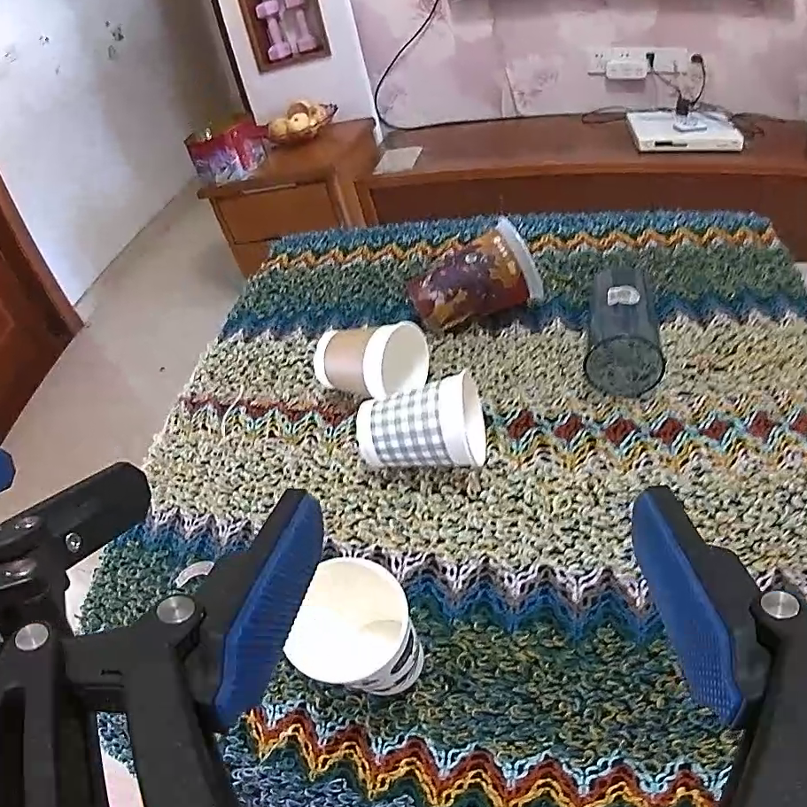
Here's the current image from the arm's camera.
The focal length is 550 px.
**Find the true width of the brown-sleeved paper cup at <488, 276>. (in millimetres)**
70 millimetres.

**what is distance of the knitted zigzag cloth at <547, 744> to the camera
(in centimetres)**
26.2 centimetres.

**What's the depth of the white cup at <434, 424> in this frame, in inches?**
15.0 inches.

